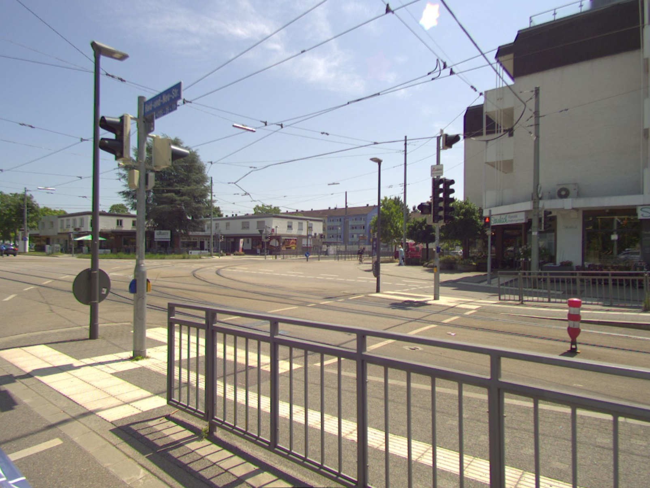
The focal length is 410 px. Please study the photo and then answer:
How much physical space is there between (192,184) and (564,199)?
52.0 m

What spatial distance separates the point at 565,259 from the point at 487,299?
31.7ft

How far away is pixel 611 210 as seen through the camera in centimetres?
1872

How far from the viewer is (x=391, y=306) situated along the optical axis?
418 inches

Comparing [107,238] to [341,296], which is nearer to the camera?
[341,296]

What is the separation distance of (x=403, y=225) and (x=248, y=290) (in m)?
34.7

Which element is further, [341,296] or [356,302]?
[341,296]

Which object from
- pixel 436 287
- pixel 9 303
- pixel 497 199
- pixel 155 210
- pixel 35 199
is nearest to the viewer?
pixel 9 303

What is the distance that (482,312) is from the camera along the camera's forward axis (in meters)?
9.82

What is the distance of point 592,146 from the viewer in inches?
756

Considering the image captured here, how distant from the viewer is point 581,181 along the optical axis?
19.5m

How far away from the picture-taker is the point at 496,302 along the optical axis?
11544mm

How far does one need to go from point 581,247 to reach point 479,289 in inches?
268

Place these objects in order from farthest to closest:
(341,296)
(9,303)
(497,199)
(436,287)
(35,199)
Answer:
1. (35,199)
2. (497,199)
3. (436,287)
4. (341,296)
5. (9,303)

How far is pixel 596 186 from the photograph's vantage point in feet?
62.7

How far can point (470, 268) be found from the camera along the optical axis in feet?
86.9

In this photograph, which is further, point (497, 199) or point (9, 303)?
point (497, 199)

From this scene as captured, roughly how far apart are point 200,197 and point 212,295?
54.4 metres

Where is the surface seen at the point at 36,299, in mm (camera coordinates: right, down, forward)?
(-7332, 1386, 9963)

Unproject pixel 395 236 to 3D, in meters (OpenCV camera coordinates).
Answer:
(8.05, -0.86, 46.81)

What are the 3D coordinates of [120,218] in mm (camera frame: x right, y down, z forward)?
(-36605, -4437, 70583)

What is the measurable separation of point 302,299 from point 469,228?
62.5 feet

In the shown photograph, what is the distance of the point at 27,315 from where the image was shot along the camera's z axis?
7.80 m
